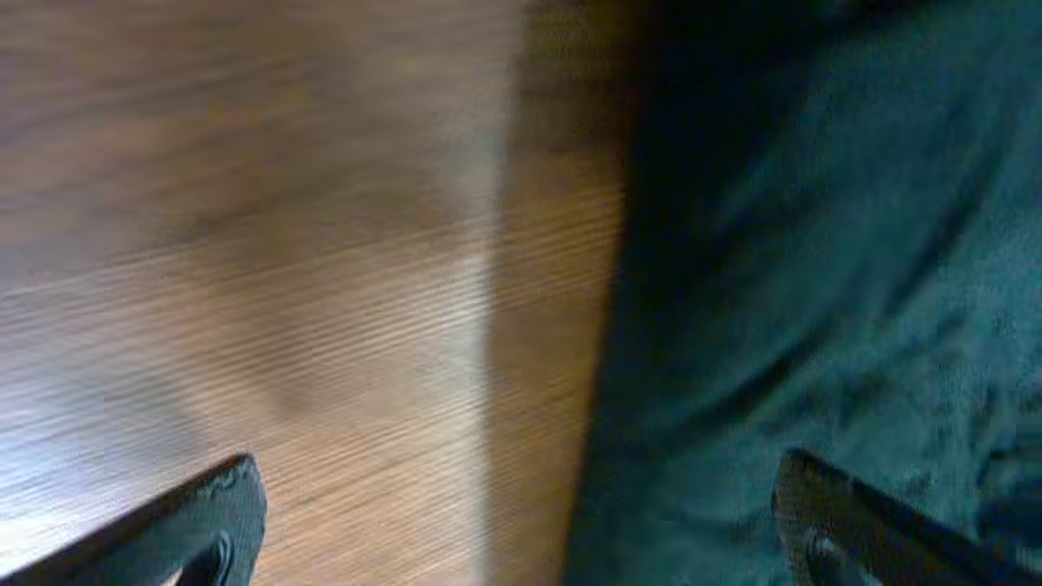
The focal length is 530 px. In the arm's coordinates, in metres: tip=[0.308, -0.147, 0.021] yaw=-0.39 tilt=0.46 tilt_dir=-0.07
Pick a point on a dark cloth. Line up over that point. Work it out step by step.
Dark cloth: pixel (816, 279)
Going straight down, the gripper lands at: (453, 391)
Gap right in the picture: about 0.126 m
Gap up in the picture: about 0.014 m
Picture right, in the arm's axes = (cos(yaw), sin(yaw)) = (cos(-0.39), sin(-0.39)) = (0.925, -0.380)
Picture up, in the arm's axes = (-sin(yaw), cos(yaw)) = (0.380, 0.925)
Move = gap right * picture right + gap up * picture up = 0.126 * (0.925, -0.380) + 0.014 * (0.380, 0.925) = (0.122, -0.035) m
Goal = tip + move = (0.308, -0.147) + (0.122, -0.035) = (0.430, -0.182) m
Length of the move = sqrt(0.122^2 + (-0.035)^2) = 0.127 m
Lined up to begin with (within 0.02 m)? 0.127 >= 0.02, so no
